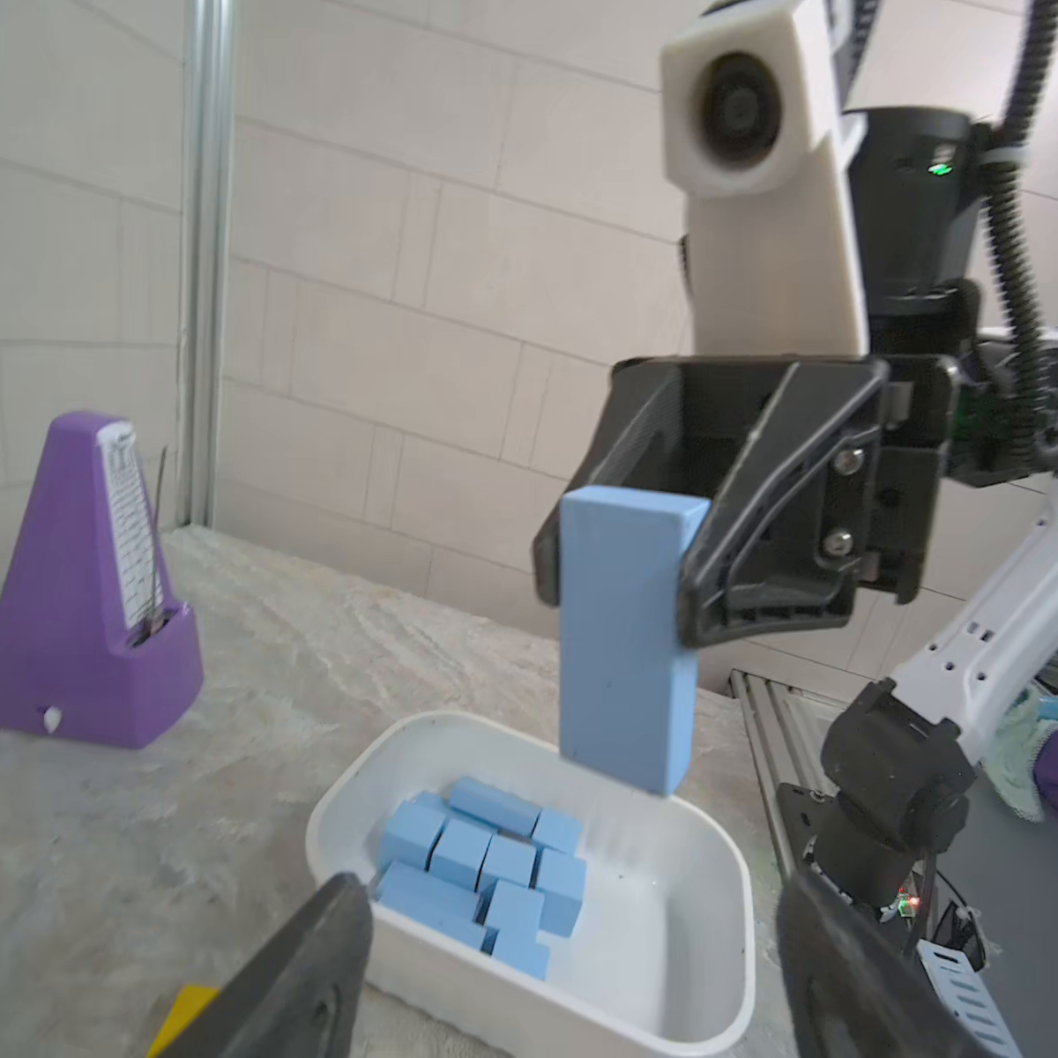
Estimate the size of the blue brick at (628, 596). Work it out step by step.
True size: about 6.4 cm
Edges: (617, 779), (635, 491)
Apparent size = sqrt((635 - 617)^2 + (779 - 491)^2) = 289 px
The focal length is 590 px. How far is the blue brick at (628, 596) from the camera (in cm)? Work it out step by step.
Depth = focal length * true size / apparent size = 590 * 6.4 / 289 = 13.1 cm
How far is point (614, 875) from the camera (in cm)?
40.2
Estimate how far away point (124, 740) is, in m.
0.392
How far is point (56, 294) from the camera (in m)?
0.522
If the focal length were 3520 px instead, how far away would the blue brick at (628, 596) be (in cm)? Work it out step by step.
Depth = focal length * true size / apparent size = 3520 * 6.4 / 289 = 78.0 cm
